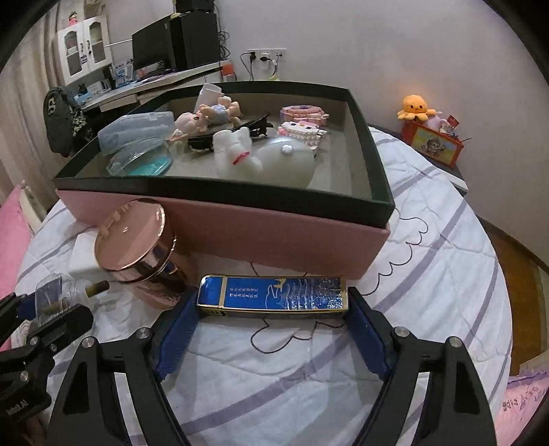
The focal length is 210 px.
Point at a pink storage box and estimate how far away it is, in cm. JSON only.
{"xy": [275, 233], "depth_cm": 10.0}
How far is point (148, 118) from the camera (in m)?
0.19
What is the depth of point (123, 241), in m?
0.08
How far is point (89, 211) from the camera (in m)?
0.13
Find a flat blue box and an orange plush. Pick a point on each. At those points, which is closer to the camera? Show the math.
Flat blue box: at (275, 293), depth ≈ 10.4 cm
Orange plush: at (415, 106), depth ≈ 69.9 cm
Depths: 10.4 < 69.9
Closer to the camera: flat blue box
